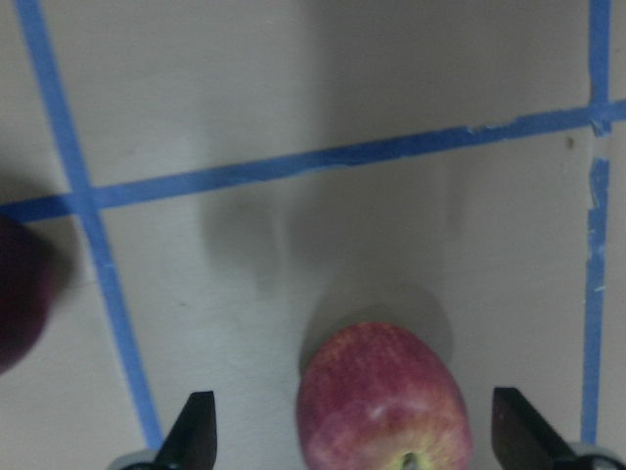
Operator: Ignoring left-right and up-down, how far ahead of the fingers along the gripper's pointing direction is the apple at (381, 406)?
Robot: 0.4 inches
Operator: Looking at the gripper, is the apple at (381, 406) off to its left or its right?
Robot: right
